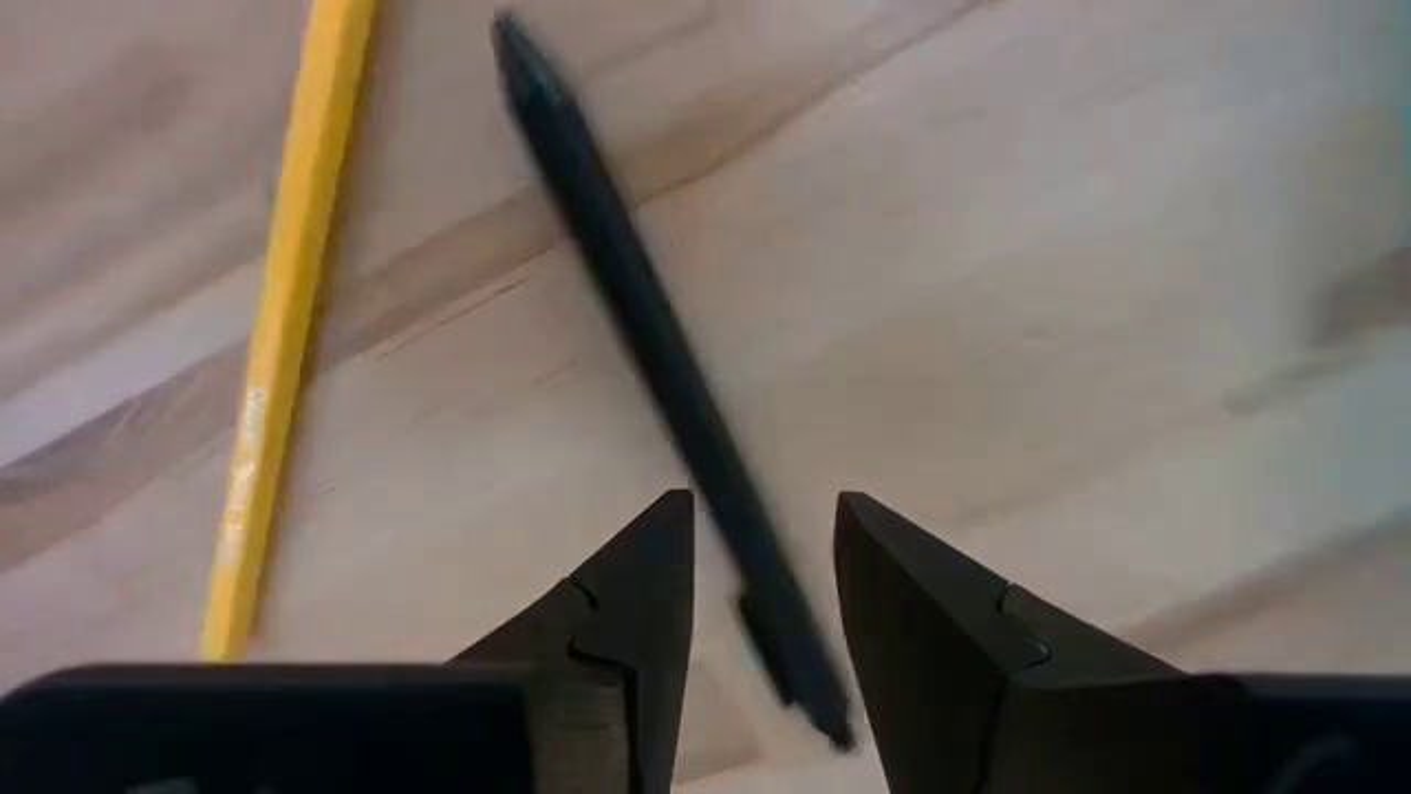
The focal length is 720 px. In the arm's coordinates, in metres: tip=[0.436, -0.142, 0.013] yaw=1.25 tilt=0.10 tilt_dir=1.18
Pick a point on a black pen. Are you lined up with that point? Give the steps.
Black pen: pixel (660, 398)
Going straight down, the gripper lands at: (759, 479)
Gap right in the image ≈ -0.017 m
Gap up in the image ≈ 0.016 m
Image right, in the arm's axes = (cos(yaw), sin(yaw)) = (cos(1.25), sin(1.25)) = (0.315, 0.949)
Image up, in the arm's axes = (-sin(yaw), cos(yaw)) = (-0.949, 0.315)
Move = gap right · image right + gap up · image up = -0.017 · (0.315, 0.949) + 0.016 · (-0.949, 0.315) = (-0.021, -0.011) m
Target = tip + move = (0.436, -0.142) + (-0.021, -0.011) = (0.415, -0.153) m
Length of the move = √((-0.021)² + (-0.011)²) = 0.024 m
Lined up (within 0.02 m)? 0.024 ≥ 0.02, so no
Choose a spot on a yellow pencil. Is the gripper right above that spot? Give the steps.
Yellow pencil: pixel (278, 351)
Going straight down, the gripper lands at: (759, 479)
Gap right in the image ≈ -0.075 m
Gap up in the image ≈ 0.026 m
Image right, in the arm's axes = (cos(yaw), sin(yaw)) = (cos(1.25), sin(1.25)) = (0.315, 0.949)
Image up, in the arm's axes = (-sin(yaw), cos(yaw)) = (-0.949, 0.315)
Move = gap right · image right + gap up · image up = -0.075 · (0.315, 0.949) + 0.026 · (-0.949, 0.315) = (-0.048, -0.063) m
Target = tip + move = (0.436, -0.142) + (-0.048, -0.063) = (0.388, -0.205) m
Length of the move = √((-0.048)² + (-0.063)²) = 0.079 m
Lined up (within 0.02 m)? 0.079 ≥ 0.02, so no
